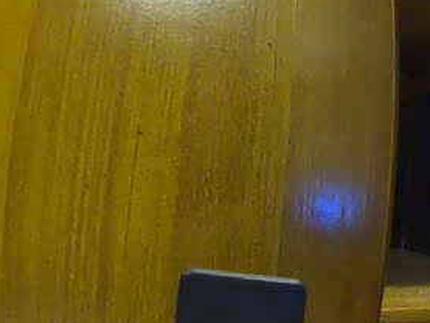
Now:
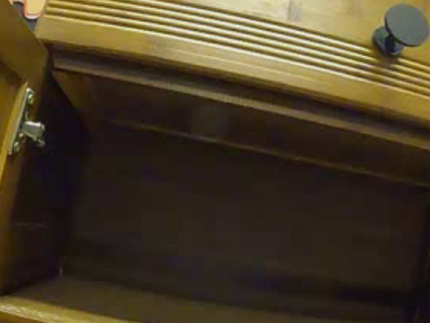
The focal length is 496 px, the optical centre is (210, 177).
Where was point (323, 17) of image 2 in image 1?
out of view
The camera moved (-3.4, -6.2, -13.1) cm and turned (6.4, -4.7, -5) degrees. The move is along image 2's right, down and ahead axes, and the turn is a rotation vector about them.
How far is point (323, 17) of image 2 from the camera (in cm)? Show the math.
In image 1: out of view, so can't triangulate
Depth ≈ 38.0 cm
